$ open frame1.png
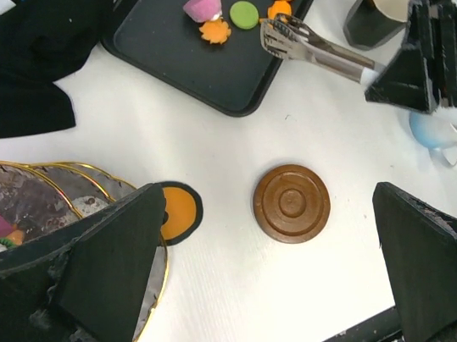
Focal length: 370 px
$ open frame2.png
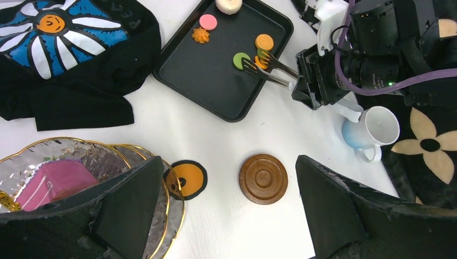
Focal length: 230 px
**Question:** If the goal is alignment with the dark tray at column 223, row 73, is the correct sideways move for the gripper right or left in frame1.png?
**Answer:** left

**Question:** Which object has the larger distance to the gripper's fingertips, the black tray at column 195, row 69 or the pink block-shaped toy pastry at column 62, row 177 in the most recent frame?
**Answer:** black tray

